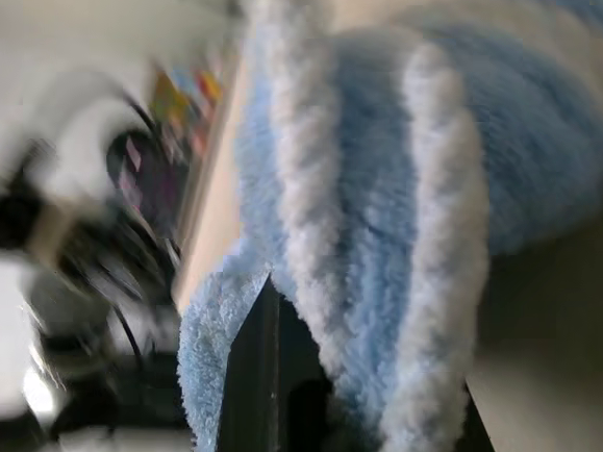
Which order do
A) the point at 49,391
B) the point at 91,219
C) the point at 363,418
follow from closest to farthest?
the point at 363,418 → the point at 91,219 → the point at 49,391

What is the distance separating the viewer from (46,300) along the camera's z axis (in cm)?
29.4

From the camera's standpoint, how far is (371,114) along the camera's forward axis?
0.06 m

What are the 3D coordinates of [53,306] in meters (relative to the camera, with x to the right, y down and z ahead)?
(-0.187, 0.061, 0.300)

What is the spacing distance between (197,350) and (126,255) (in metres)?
0.18

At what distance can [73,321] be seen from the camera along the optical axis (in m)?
0.33

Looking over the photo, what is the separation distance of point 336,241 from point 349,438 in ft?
0.09

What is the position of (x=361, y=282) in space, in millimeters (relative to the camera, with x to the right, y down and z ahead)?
(9, 8, 60)

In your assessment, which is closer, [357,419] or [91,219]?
[357,419]

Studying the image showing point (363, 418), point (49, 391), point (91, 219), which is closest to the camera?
point (363, 418)

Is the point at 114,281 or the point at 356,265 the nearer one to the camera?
the point at 356,265

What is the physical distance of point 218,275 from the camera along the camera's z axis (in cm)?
10.6

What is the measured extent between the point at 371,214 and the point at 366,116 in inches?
0.59

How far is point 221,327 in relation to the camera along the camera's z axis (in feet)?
0.33

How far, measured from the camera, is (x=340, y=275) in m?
0.06

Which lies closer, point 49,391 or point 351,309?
point 351,309

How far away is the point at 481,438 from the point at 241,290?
6.0 cm

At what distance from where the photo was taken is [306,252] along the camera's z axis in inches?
2.37

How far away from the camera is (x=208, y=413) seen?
3.91 inches

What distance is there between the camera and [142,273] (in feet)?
0.86

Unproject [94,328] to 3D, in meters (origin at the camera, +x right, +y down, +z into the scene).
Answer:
(-0.182, 0.090, 0.352)

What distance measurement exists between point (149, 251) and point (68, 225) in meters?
0.05

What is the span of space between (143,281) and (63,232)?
0.06 meters
